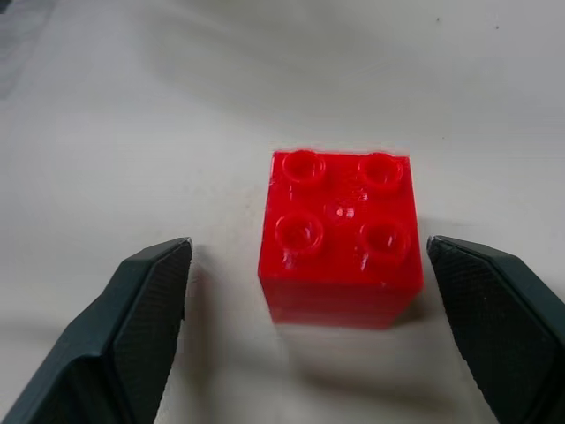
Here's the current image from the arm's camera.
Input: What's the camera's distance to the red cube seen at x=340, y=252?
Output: 8 cm from the camera.
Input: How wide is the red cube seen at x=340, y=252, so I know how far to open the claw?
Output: About 3 cm.
